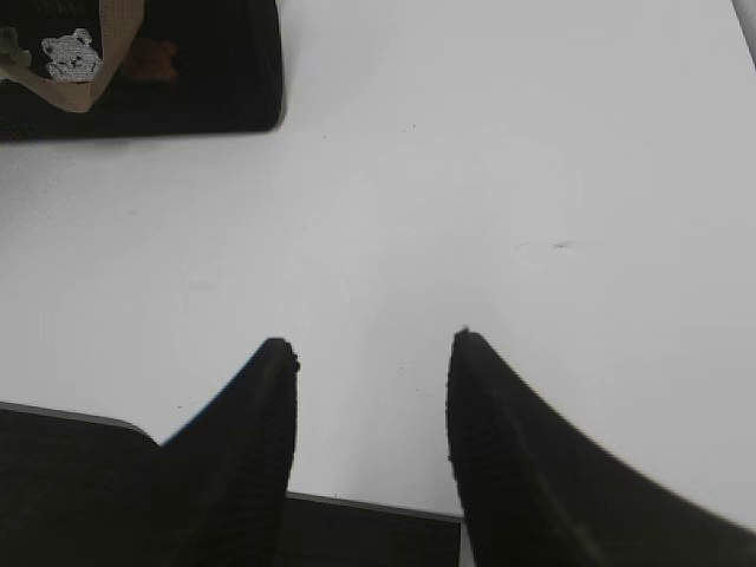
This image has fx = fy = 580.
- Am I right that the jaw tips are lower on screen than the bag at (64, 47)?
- yes
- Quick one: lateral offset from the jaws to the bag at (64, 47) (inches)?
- 7.7 inches left
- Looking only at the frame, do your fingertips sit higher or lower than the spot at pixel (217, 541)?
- higher
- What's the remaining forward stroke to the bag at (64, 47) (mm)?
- 308 millimetres
